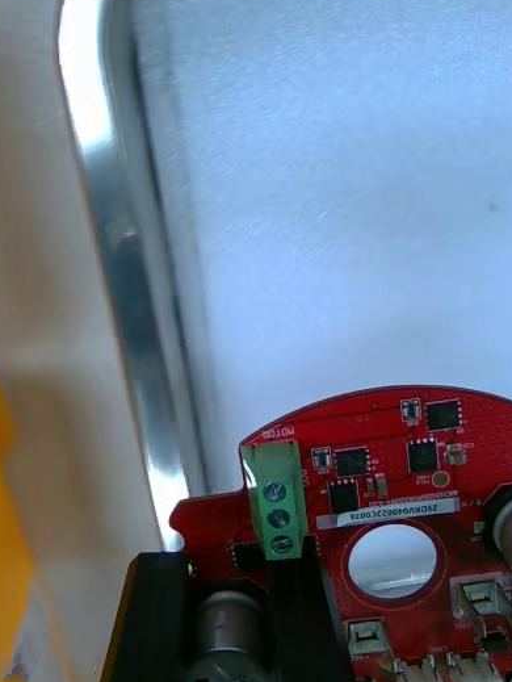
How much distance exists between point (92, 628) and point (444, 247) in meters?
0.213

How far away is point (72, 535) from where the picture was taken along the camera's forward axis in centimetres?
20.4

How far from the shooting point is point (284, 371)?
18.2 centimetres

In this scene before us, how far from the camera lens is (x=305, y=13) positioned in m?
0.140

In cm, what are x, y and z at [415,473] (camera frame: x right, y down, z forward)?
(3.2, 2.6, 10.5)

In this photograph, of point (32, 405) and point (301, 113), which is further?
point (32, 405)

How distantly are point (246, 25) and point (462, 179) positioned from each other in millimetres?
80

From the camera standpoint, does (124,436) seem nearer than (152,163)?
No

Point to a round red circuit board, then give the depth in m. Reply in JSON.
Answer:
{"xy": [387, 503], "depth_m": 0.106}

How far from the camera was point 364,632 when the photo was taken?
0.369 feet

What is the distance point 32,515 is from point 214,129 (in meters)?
0.159

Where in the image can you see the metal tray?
(97,192)

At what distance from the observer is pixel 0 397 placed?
175 mm

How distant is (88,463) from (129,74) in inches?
5.28

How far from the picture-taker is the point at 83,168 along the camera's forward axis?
0.143 meters

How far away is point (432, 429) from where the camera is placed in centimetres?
10.3

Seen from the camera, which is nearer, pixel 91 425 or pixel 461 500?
pixel 461 500

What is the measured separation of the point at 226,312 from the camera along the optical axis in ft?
0.560

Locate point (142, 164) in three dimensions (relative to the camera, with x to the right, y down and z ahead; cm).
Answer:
(-3.3, -5.2, 14.9)
